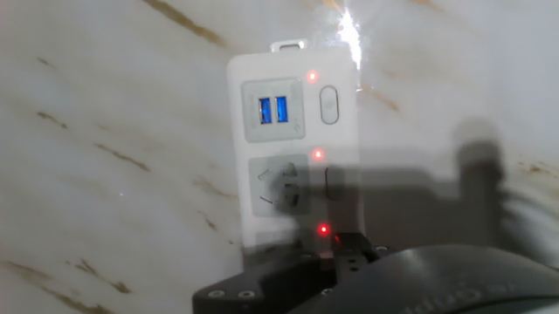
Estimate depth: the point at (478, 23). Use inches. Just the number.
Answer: 9.1
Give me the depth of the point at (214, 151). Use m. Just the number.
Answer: 0.252
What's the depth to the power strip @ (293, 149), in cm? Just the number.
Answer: 21.8
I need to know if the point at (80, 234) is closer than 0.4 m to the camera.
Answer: yes
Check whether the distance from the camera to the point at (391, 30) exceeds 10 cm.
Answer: yes
